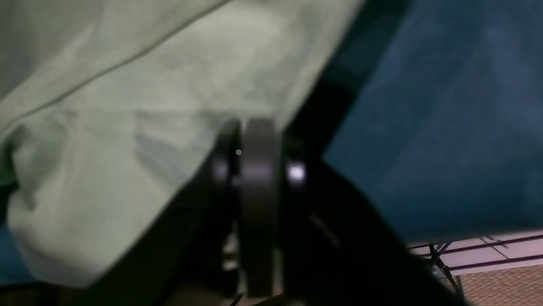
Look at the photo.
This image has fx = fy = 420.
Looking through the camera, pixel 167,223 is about 78 mm away.
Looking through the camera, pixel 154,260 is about 68 mm away.
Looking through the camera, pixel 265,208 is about 92 mm away.
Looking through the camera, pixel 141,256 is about 70 mm away.
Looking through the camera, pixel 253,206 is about 92 mm away.
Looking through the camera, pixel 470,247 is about 584 mm away.
